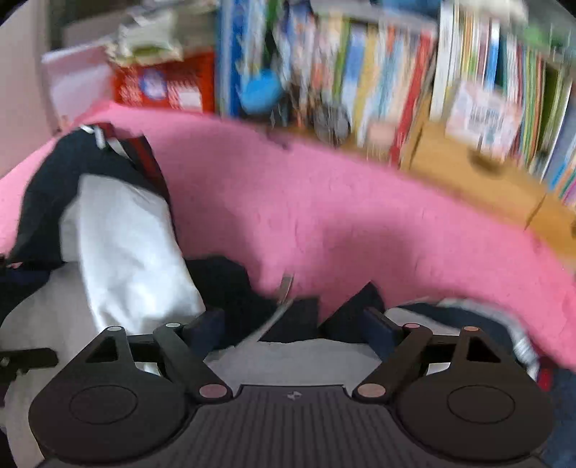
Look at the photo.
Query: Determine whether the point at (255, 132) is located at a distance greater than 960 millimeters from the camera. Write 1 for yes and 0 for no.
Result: 0
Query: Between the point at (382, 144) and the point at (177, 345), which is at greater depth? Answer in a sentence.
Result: The point at (382, 144) sits farther back.
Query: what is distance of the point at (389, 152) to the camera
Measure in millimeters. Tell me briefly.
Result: Close to 394 millimeters.
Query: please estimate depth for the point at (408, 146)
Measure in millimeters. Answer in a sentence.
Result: The depth is 372 millimeters.
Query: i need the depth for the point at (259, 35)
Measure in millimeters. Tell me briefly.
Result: Around 349 millimeters.
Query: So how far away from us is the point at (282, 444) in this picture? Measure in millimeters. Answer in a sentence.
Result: The point at (282, 444) sits about 40 millimeters away.
